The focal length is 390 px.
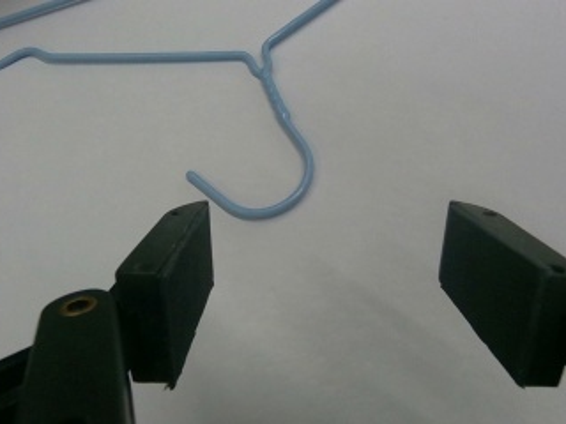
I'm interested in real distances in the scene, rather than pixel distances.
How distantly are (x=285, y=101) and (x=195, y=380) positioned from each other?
13.7cm

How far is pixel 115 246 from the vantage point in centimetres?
17.9

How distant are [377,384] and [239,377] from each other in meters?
0.052

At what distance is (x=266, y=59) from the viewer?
0.687ft

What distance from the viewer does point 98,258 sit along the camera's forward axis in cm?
17.8

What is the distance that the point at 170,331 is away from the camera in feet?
0.234

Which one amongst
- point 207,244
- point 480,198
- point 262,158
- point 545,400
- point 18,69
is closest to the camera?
point 207,244

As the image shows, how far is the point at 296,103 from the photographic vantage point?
0.649ft

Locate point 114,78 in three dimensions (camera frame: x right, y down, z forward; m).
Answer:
(-0.098, -0.078, 0.224)

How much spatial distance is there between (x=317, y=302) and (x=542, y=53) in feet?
0.552

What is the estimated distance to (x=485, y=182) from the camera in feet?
0.544

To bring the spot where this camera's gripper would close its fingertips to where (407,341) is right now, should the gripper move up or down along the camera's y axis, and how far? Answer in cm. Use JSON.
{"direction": "down", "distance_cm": 4.3}

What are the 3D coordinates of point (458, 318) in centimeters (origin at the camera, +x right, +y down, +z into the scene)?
(6.7, 4.1, 14.5)

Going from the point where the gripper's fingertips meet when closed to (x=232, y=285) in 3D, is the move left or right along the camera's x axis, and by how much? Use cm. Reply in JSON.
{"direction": "left", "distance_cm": 3.3}

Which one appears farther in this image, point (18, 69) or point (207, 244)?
point (18, 69)

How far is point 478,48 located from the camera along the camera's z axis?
0.644 ft

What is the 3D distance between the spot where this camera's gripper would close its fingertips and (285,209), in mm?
62

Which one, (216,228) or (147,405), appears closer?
(147,405)

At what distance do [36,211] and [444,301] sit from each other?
7.68 inches

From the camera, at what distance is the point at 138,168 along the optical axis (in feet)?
0.640

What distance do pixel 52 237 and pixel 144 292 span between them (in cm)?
14.5

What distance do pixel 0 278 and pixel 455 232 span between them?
0.643ft

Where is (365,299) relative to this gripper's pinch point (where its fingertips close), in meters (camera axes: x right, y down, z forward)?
(0.022, 0.029, 0.041)

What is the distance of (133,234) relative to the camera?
0.592 feet

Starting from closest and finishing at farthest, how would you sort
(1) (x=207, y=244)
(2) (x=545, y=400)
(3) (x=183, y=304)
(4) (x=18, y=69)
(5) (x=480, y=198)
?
(3) (x=183, y=304) < (1) (x=207, y=244) < (2) (x=545, y=400) < (5) (x=480, y=198) < (4) (x=18, y=69)

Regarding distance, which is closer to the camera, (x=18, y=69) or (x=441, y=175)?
(x=441, y=175)

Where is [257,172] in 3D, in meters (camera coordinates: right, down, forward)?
(-0.012, -0.019, 0.185)
